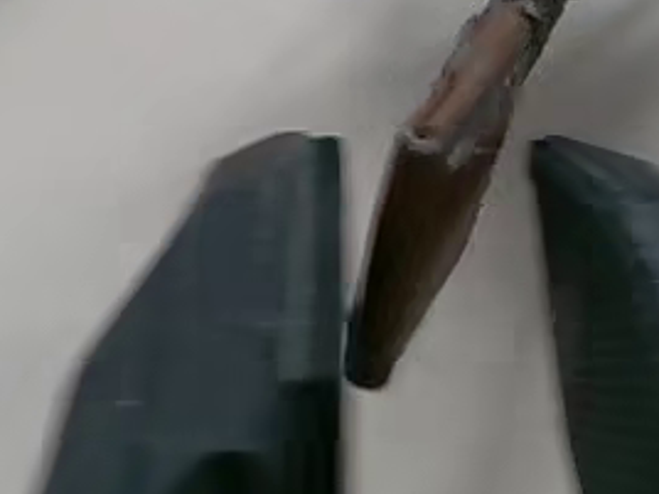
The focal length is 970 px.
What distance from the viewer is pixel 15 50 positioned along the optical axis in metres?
0.258

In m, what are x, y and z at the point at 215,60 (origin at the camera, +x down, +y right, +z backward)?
(-0.052, -0.032, -0.265)

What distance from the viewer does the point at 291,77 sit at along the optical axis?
0.262 meters

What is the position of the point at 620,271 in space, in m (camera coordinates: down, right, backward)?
(0.002, 0.021, -0.072)

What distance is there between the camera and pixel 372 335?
87 mm

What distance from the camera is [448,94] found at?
0.086 meters

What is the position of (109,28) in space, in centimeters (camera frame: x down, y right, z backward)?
(-6.1, -6.2, -27.0)

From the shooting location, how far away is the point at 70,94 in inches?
9.79

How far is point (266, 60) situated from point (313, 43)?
0.053 feet

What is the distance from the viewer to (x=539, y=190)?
88 millimetres

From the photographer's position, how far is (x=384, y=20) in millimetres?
286

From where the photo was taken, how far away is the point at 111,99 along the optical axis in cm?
24.9

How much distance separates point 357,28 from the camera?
282 mm
